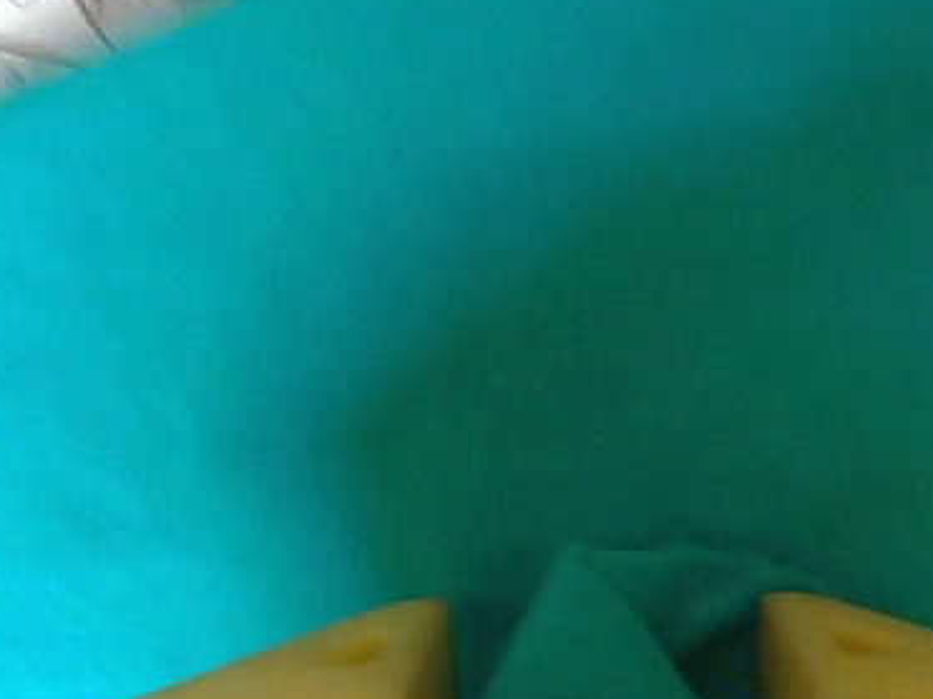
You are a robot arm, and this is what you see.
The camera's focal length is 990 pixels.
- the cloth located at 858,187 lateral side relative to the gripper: Right.
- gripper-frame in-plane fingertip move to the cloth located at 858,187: 0.9 inches right; 1.5 inches up.
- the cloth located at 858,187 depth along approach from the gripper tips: 0.7 inches.
